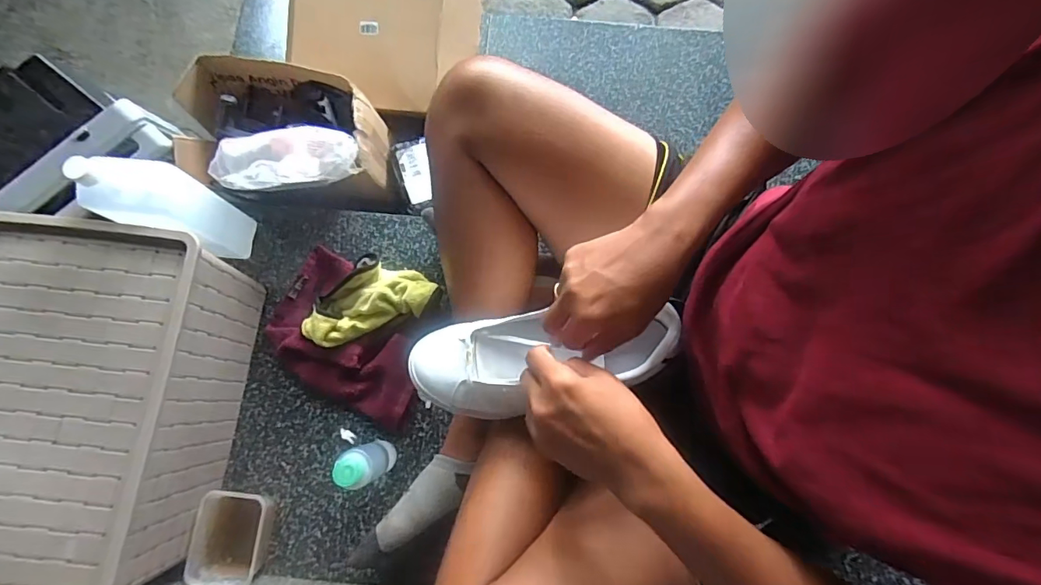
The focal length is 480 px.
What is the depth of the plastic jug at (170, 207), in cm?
60.8
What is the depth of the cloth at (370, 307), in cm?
66.6
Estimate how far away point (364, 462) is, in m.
0.573
